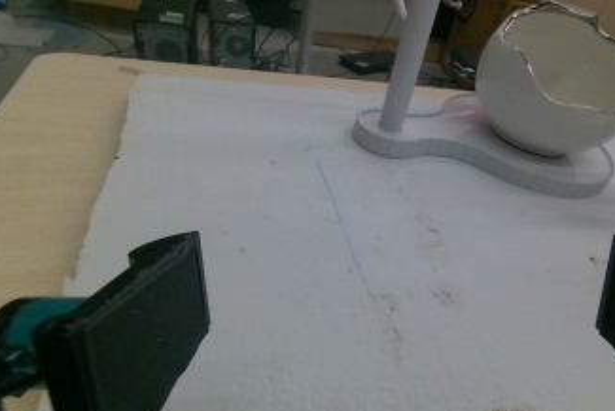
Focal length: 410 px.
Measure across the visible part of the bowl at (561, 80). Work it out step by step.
True size ≈ 12.4 cm
Opposite edges: (498, 30), (611, 136)
Size in pixels = √((611 − 498)² + (136 − 30)²) = 155 px
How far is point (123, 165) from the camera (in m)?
0.254
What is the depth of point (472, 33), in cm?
228.0
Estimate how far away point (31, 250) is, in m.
0.215
